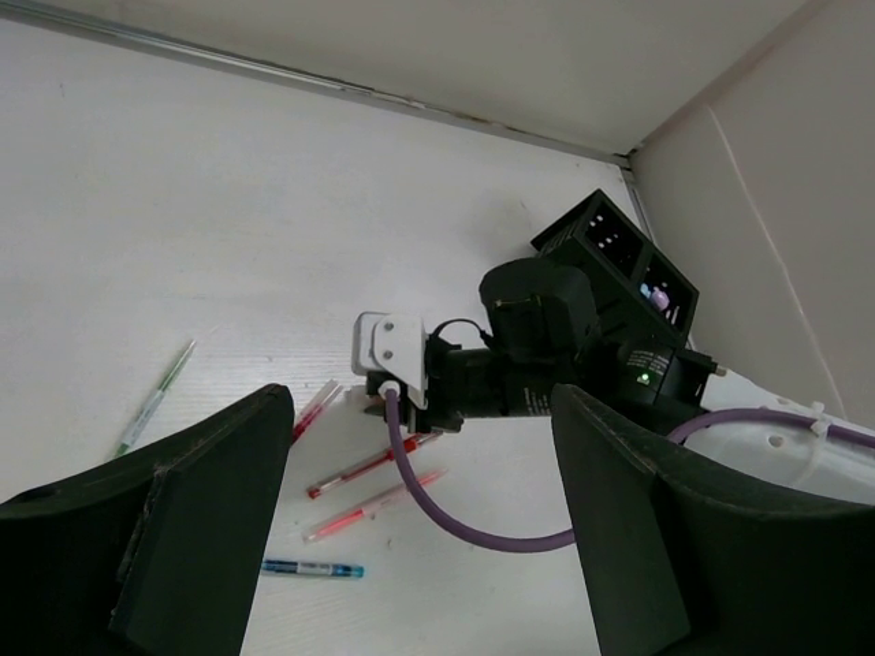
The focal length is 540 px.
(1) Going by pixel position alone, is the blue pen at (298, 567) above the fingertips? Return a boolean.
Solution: False.
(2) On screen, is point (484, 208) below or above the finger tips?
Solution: Above.
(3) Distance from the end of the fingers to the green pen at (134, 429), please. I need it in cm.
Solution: 35.6 cm.
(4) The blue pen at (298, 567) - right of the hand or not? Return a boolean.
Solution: False
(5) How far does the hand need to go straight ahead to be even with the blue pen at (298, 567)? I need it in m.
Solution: 0.045 m.
